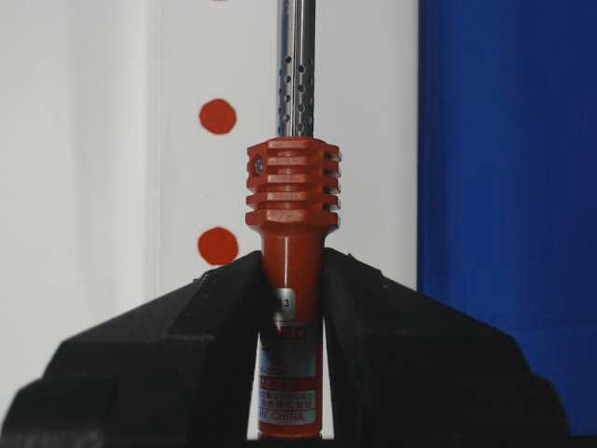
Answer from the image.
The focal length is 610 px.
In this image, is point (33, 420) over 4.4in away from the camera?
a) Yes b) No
b

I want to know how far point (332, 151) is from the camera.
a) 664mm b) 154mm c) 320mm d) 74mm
b

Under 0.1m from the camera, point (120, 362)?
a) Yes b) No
a

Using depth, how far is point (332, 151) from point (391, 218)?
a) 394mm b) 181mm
b

